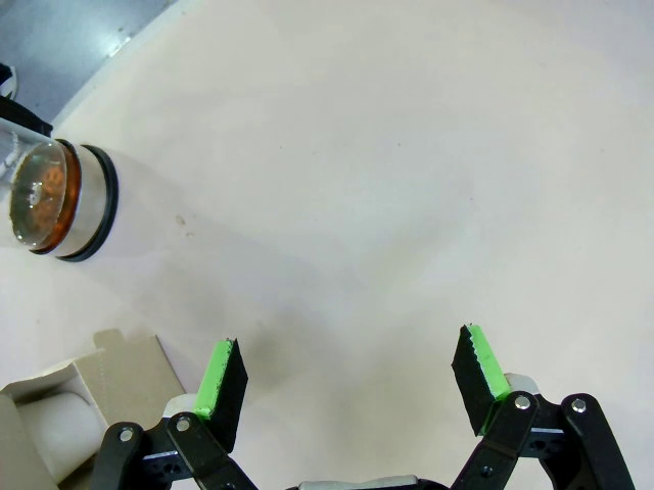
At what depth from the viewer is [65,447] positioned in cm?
20.9

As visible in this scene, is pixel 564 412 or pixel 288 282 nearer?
pixel 564 412

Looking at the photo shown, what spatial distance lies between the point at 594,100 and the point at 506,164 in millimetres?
104

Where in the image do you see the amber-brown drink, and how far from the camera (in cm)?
[38,187], 19.7 cm

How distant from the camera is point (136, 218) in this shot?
26.3cm

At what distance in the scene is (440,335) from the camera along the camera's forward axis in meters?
0.226

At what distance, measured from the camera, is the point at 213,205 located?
253mm

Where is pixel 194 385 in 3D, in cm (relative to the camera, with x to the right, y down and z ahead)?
(-9.7, 9.9, 24.8)

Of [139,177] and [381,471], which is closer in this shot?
[381,471]

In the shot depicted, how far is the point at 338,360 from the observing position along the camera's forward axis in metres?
0.234

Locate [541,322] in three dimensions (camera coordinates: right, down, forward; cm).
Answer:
(14.3, 4.8, 21.6)

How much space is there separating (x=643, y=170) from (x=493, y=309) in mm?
172

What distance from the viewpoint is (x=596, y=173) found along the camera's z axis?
0.215 meters

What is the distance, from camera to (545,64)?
0.224 metres

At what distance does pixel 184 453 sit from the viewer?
0.078 metres

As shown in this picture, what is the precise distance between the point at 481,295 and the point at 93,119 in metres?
0.350

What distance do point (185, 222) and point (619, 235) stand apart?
0.319 meters

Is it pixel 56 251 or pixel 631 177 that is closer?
pixel 631 177
